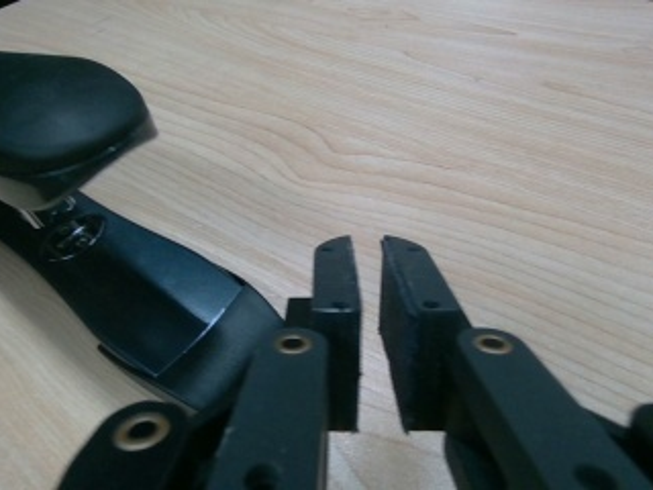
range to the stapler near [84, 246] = 185 mm
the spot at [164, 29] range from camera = 370 mm
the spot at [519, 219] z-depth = 188 mm
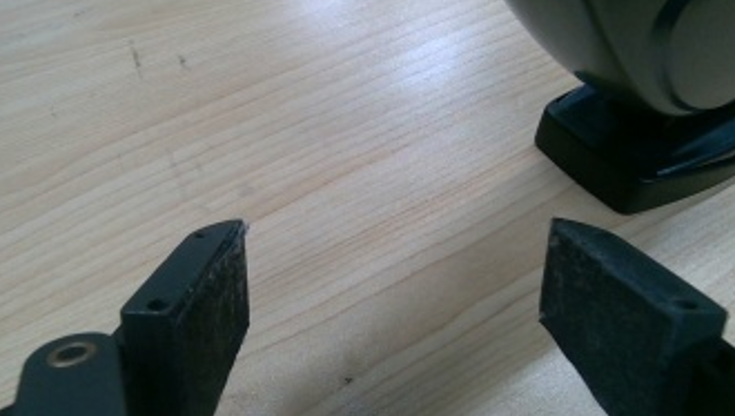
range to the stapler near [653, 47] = 102 mm
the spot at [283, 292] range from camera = 146 mm
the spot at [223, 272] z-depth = 85 mm
